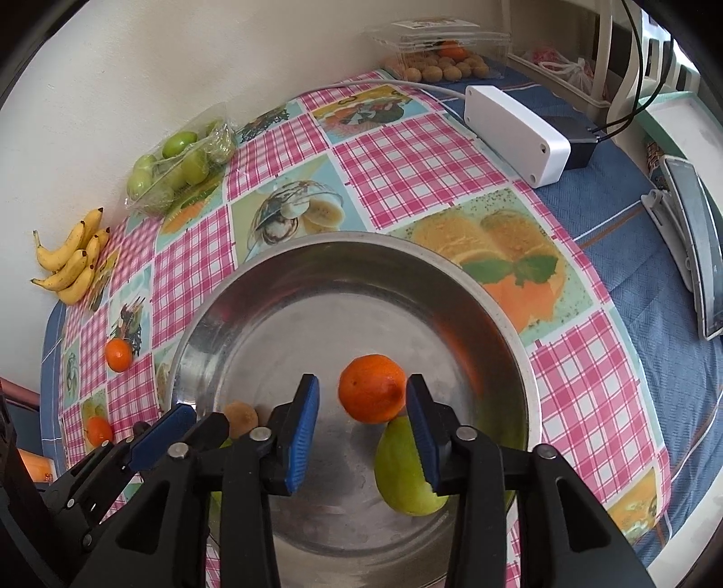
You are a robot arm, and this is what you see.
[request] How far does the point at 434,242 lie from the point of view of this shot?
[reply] Approximately 184mm.
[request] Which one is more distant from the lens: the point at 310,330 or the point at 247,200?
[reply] The point at 247,200.
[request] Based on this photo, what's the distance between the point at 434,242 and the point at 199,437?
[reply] Approximately 182mm.
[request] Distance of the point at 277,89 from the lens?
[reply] Approximately 308mm.
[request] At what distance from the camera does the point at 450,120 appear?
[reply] Approximately 226mm.
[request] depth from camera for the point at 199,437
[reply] Approximately 97mm.
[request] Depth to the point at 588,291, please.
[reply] Approximately 142mm.
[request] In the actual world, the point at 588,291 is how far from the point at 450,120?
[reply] Approximately 212mm.
